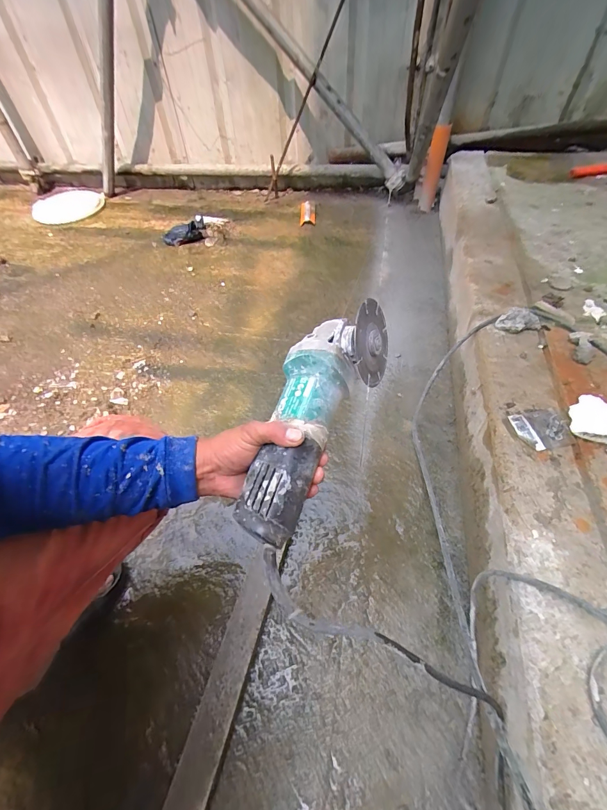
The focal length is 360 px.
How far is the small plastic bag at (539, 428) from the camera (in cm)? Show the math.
Endpoints: (512, 430), (569, 430)
Real size: about 9.2 cm
Apparent size = 569 - 512 = 57 px
Depth = focal length * real size / apparent size = 360 * 9.2 / 57 = 58.1 cm
